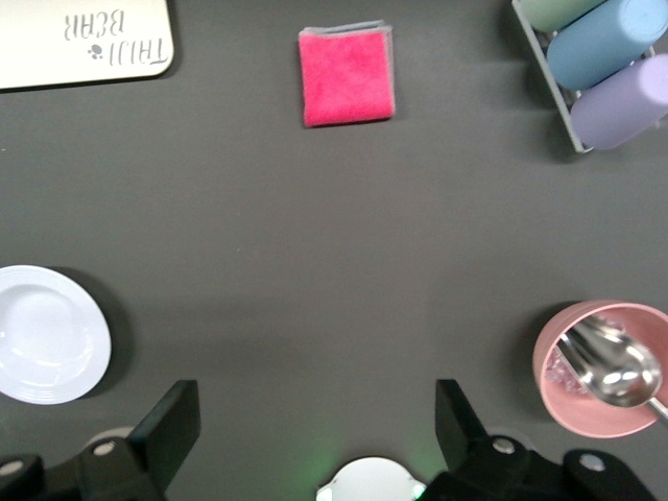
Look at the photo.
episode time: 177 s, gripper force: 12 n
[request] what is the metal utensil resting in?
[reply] a pink bowl
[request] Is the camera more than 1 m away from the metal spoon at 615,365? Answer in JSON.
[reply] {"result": false}
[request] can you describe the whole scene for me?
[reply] it's a view looking down at a grey surface with a folded pink cloth near the top, a white plate on the left and a pink bowl holding a metal spoon or ladle on the right. green, blue and purple cups or cylinders sit in a light-coloured rack at the top right, and part of a pale mat or tray with writing on it shows at the top left. black gripper parts poke in from the bottom edge.
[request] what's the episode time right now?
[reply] 177 s
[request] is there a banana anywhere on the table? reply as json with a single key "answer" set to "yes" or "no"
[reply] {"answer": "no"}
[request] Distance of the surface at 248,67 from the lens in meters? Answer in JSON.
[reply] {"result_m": 0.540}
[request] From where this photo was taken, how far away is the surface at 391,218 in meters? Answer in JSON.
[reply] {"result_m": 0.583}
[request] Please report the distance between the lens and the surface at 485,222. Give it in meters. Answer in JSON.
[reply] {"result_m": 0.583}
